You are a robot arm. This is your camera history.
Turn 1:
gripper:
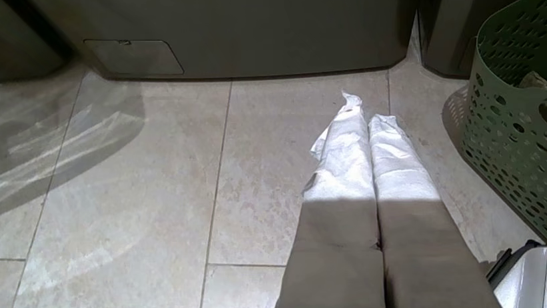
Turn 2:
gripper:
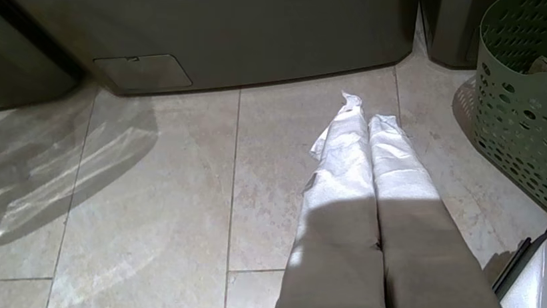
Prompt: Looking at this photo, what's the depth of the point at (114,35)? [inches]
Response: 30.6 in

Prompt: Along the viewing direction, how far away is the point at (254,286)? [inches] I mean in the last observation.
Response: 30.5 in

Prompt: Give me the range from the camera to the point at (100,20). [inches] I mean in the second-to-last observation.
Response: 30.4 in

